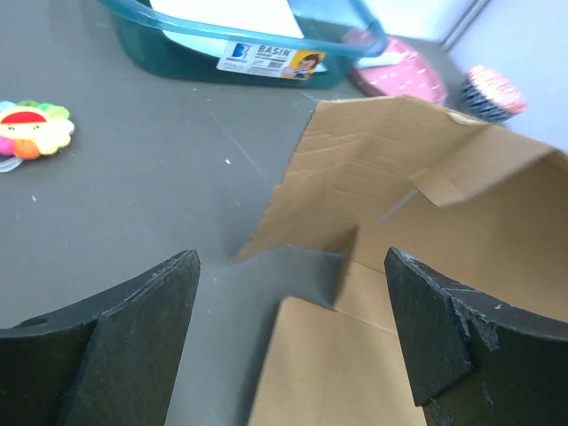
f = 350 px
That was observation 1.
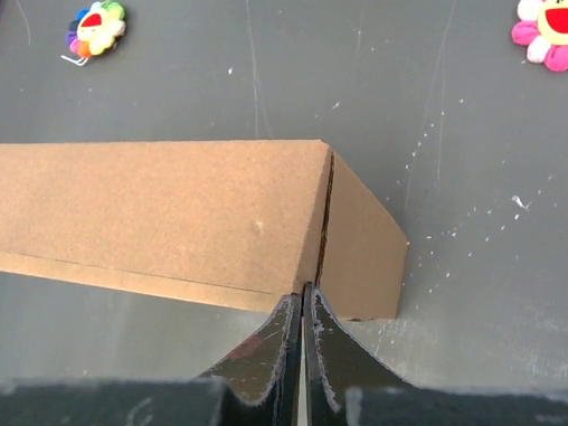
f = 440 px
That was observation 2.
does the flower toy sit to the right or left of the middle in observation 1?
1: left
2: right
1
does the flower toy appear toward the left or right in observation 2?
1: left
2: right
1
